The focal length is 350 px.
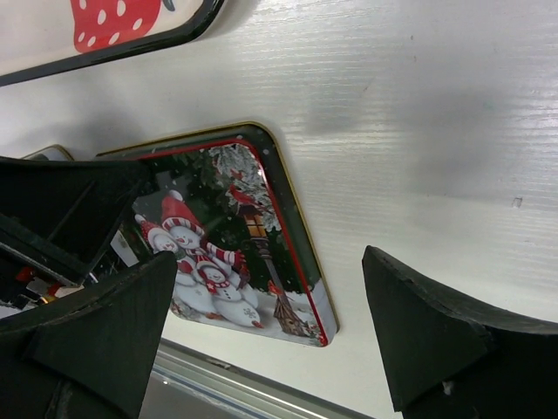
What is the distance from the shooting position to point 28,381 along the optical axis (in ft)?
0.208

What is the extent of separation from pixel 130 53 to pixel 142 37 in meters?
0.010

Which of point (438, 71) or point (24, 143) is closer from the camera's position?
point (438, 71)

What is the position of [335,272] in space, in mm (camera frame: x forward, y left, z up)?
(214, -34, -38)

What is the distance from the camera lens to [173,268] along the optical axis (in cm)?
14.6

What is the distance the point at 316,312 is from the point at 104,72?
0.200 meters

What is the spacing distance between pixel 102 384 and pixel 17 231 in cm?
9.4

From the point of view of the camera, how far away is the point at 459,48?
12.1cm

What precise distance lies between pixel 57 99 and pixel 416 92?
244mm

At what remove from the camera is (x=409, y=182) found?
158 mm

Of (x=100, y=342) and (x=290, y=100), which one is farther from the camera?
(x=290, y=100)

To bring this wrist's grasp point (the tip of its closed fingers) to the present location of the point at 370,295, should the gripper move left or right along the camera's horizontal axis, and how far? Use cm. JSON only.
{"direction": "right", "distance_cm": 4.2}

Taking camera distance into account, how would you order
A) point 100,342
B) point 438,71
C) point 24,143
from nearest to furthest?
point 100,342, point 438,71, point 24,143

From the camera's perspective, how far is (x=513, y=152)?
0.430ft

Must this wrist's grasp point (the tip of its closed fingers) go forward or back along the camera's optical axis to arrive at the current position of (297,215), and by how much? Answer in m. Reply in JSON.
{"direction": "forward", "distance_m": 0.047}

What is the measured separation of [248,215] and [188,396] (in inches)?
16.65

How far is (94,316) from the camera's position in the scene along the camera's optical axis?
3.35 inches

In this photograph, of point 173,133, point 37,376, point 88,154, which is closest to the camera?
point 37,376

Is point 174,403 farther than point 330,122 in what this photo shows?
Yes

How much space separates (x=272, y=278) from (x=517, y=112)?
0.506 ft

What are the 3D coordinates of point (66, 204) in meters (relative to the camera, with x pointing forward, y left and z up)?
(0.173, 0.108, 0.004)

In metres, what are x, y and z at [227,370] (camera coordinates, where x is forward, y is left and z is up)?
(0.391, 0.061, -0.181)

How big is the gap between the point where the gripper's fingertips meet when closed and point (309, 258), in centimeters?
6.4

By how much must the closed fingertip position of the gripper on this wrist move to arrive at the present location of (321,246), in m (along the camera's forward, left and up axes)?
(0.057, -0.029, -0.001)

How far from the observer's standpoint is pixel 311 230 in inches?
7.98

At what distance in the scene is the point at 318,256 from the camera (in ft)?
0.696

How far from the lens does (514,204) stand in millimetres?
141
